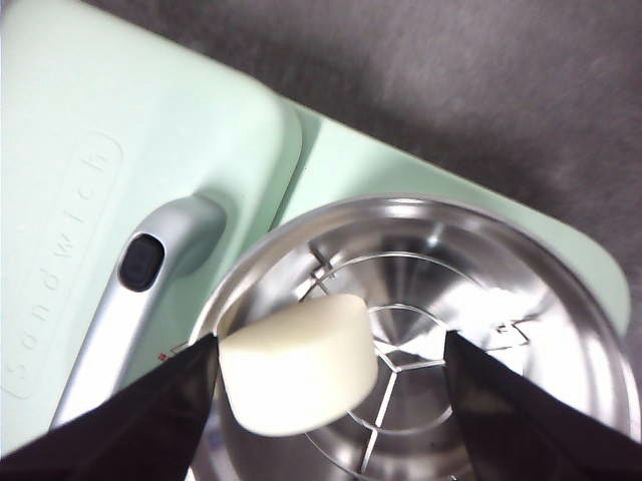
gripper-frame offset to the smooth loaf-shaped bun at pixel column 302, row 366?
left by 0.4 inches, down by 0.9 inches, forward by 0.9 inches
